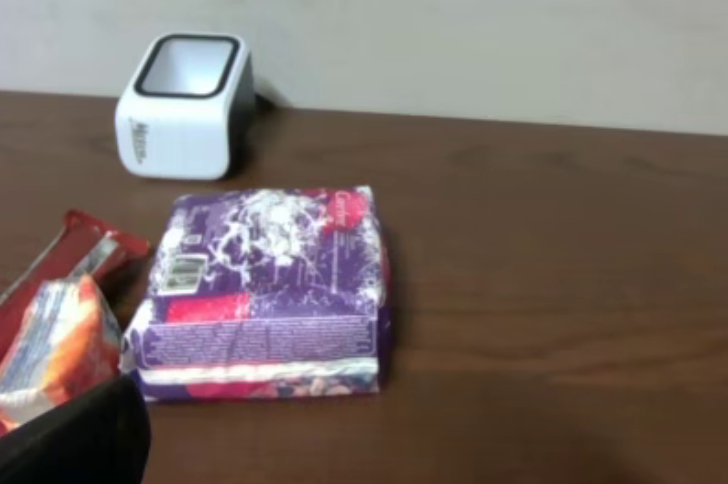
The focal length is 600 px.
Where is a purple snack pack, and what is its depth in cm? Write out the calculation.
Location: (263, 319)
Opposite edges: (146, 295), (384, 291)
Size in the image = sqrt((384 - 146)^2 + (295 - 291)^2) = 238 px
Real size ≈ 11.0 cm
Distance from the camera = focal length * real size / size in the image = 600 * 11.0 / 238 = 27.7 cm
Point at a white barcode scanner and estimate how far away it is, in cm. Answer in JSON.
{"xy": [186, 103], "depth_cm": 45.4}
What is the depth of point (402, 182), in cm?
49.2
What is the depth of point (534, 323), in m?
0.352
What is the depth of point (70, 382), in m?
0.241
